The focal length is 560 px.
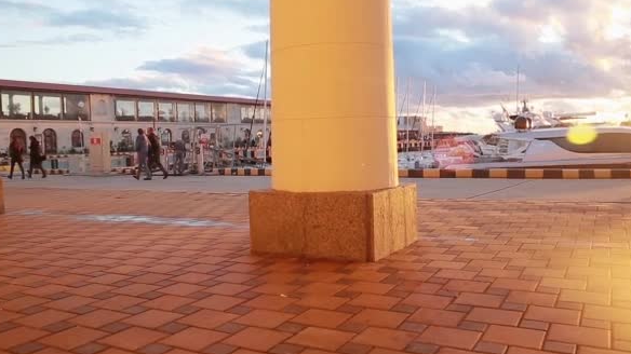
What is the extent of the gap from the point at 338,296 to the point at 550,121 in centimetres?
3527

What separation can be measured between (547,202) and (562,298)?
4.94m

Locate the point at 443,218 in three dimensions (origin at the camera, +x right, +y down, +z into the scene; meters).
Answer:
(1.45, 0.47, 6.38)

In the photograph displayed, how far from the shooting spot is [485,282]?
3.56m

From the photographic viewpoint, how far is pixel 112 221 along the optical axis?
22.3 feet

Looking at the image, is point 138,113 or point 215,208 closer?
point 215,208

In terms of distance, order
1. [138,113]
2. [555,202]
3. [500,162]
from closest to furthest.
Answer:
[555,202] < [500,162] < [138,113]

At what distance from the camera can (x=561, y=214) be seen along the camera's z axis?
6.50m

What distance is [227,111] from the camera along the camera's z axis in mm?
54026

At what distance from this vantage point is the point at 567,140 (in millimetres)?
18853

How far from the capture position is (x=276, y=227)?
4.45 metres

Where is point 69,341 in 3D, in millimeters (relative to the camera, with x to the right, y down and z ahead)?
(-1170, 784, 2697)

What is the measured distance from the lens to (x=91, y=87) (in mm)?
42792

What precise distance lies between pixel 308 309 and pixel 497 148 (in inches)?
797

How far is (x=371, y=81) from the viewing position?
167 inches

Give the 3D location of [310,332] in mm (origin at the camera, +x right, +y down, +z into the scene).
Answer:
(-23, 752, 2724)

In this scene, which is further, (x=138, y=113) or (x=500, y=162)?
(x=138, y=113)

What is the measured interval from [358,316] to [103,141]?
796 inches

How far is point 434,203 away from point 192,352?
230 inches

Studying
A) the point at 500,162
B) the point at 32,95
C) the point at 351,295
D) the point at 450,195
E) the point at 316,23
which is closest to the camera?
the point at 351,295

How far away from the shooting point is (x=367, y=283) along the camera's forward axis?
3585 millimetres

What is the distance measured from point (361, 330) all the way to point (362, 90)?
79.6 inches

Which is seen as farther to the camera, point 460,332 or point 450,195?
point 450,195
